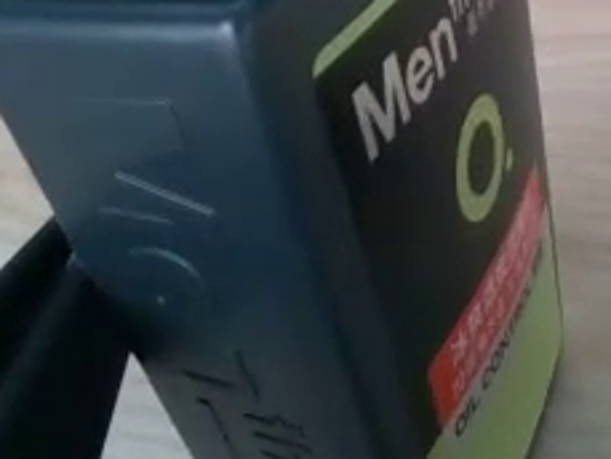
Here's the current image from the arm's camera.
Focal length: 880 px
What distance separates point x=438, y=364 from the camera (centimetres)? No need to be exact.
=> around 11 centimetres
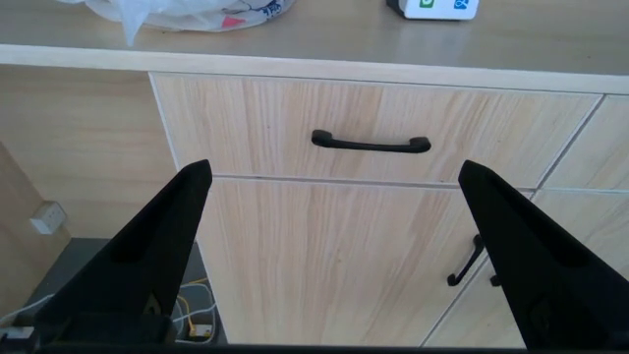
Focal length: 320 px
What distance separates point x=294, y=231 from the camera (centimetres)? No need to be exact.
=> around 46 centimetres
